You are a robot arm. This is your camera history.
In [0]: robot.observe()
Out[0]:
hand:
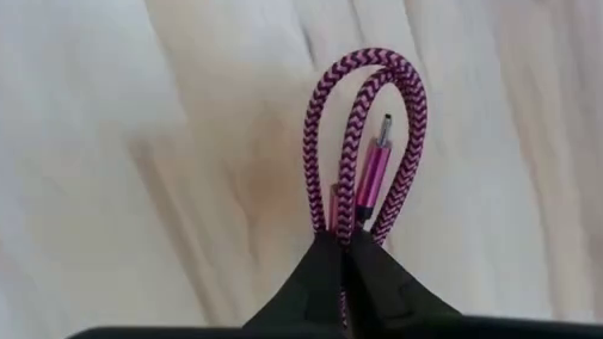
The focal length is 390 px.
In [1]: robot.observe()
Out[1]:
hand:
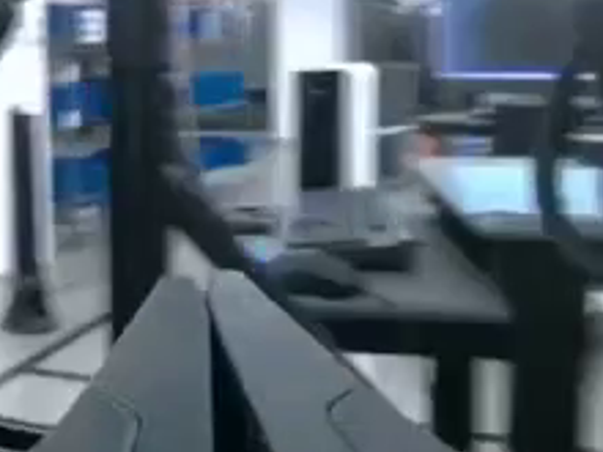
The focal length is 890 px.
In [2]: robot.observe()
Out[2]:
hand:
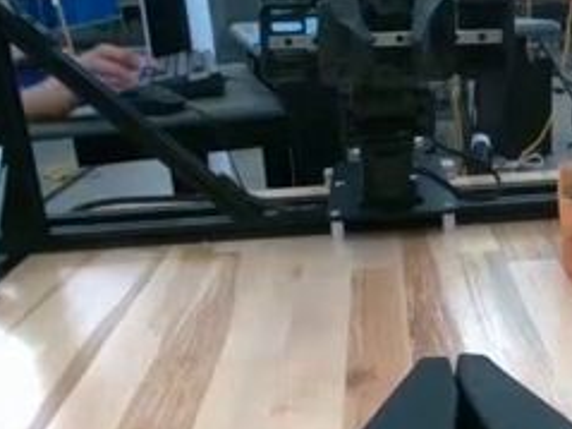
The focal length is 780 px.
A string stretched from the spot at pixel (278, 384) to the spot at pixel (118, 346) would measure 14.1 cm.
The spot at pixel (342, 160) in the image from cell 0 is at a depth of 10.1 cm.
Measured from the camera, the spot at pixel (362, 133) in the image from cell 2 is 74.8 cm away.
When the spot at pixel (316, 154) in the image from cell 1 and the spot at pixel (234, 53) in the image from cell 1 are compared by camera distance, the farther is the spot at pixel (234, 53) in the image from cell 1.
